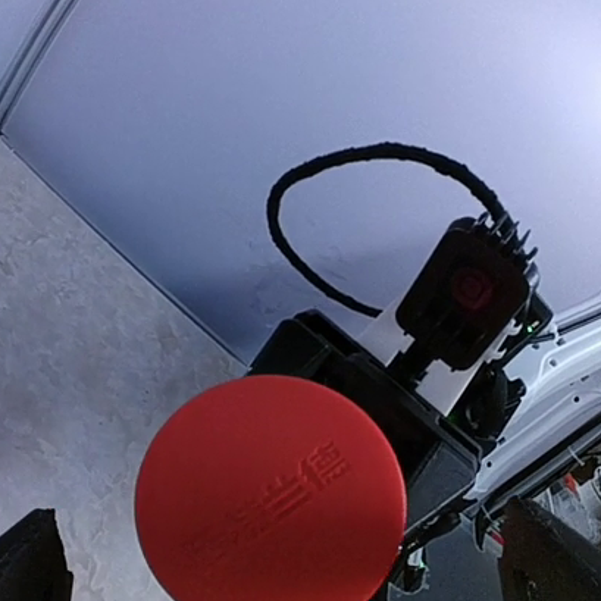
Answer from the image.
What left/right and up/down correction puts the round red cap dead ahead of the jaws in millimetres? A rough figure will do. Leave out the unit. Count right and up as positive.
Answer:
-3, 12
